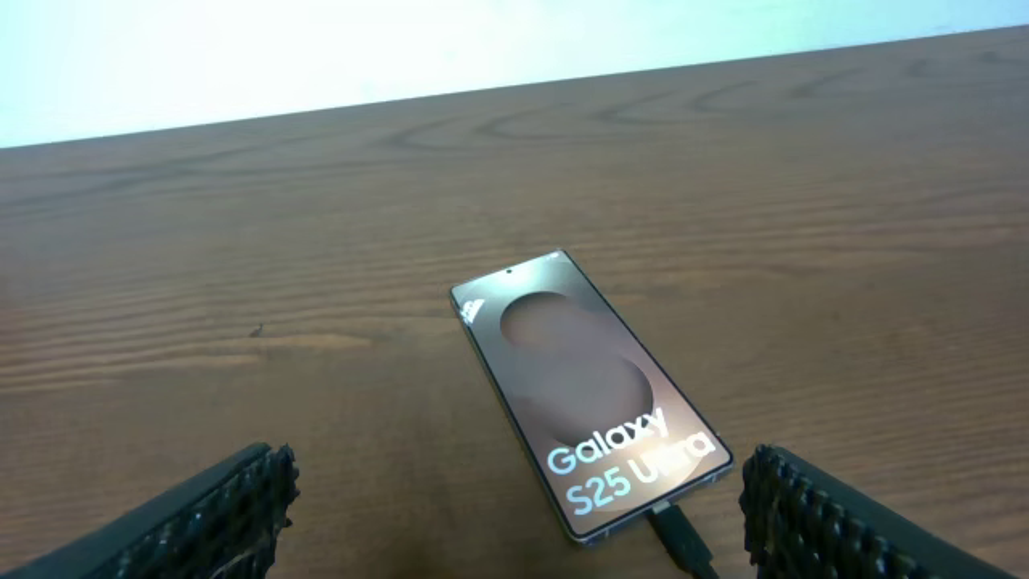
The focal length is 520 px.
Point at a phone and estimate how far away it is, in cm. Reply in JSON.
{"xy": [623, 444], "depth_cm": 22.8}
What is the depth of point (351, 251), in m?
0.356
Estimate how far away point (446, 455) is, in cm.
23.6
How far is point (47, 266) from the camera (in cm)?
36.6
